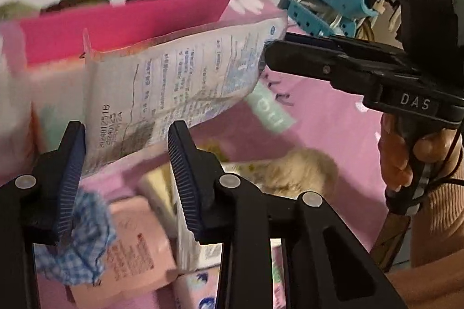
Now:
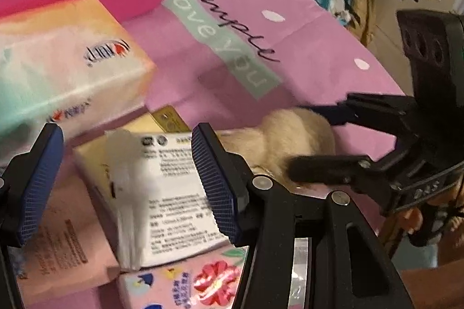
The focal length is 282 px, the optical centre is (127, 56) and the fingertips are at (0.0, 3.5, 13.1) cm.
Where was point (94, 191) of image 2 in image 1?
[158, 209]
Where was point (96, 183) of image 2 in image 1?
[161, 204]
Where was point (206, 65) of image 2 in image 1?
[236, 107]
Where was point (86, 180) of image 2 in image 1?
[153, 201]
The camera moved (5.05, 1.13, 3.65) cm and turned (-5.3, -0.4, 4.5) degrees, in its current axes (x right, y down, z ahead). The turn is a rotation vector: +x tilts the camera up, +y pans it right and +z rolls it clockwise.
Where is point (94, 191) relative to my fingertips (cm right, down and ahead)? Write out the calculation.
Same point in image 1: (158, 209)
Lens distortion: too large to triangulate
Estimated depth ≈ 15.2 cm
Right of the camera ≈ -2.0 cm
Down from the camera ≈ 8.0 cm
From the fingertips = (right, down, depth) - fingertips = (-2.0, 8.0, 15.2) - (0.0, 3.5, 13.1) = (-2.0, 4.5, 2.1) cm
Between the fingers? no
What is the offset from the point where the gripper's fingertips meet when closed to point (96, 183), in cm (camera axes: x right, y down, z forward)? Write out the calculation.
Same point in image 1: (161, 204)
Lens distortion: too large to triangulate
Estimated depth ≈ 15.0 cm
Right of the camera ≈ -1.8 cm
Down from the camera ≈ 7.4 cm
From the fingertips = (right, down, depth) - fingertips = (-1.8, 7.4, 15.0) - (0.0, 3.5, 13.1) = (-1.8, 3.9, 1.9) cm
Between the fingers? no
